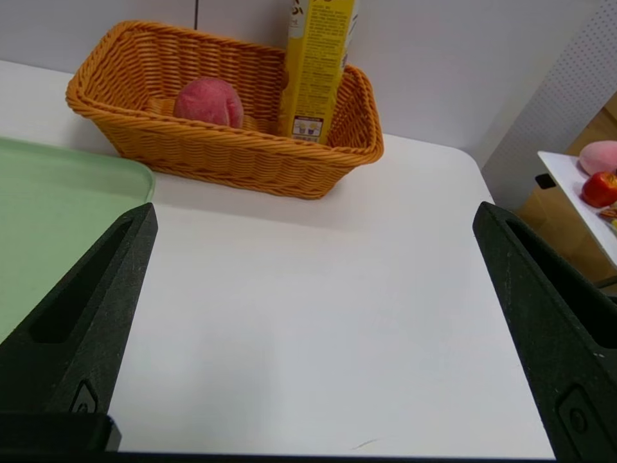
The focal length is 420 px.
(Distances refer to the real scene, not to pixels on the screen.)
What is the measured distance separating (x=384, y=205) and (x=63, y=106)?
1.305ft

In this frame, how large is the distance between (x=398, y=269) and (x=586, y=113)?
1.427 metres

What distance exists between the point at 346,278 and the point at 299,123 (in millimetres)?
178

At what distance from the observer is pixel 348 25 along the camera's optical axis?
386 millimetres

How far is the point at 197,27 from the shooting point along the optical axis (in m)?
0.489

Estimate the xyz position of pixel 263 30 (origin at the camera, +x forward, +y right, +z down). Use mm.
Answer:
(496, -54, -238)

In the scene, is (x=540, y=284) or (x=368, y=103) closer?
(x=540, y=284)

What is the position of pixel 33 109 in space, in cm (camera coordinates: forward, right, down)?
(46.0, -31.9, -14.1)

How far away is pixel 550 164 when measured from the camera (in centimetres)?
120.1

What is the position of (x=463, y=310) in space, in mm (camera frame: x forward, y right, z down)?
(411, 148, 76)

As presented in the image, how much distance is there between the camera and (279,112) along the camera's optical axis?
1.517 feet

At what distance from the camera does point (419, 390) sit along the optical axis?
1.107 ft

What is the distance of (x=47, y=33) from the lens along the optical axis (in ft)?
1.595

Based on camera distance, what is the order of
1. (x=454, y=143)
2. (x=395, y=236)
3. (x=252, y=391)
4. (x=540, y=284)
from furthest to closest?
1. (x=454, y=143)
2. (x=395, y=236)
3. (x=252, y=391)
4. (x=540, y=284)

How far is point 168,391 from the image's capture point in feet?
0.933

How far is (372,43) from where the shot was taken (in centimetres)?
51.0

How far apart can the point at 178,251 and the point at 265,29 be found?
292 mm

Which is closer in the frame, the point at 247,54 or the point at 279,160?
the point at 279,160

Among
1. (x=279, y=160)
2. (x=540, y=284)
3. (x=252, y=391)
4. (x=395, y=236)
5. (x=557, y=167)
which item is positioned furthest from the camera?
(x=557, y=167)

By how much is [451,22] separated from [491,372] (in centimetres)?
38.5

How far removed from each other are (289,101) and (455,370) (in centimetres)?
30.3

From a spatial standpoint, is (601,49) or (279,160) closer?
(279,160)

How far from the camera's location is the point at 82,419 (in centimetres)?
6.0
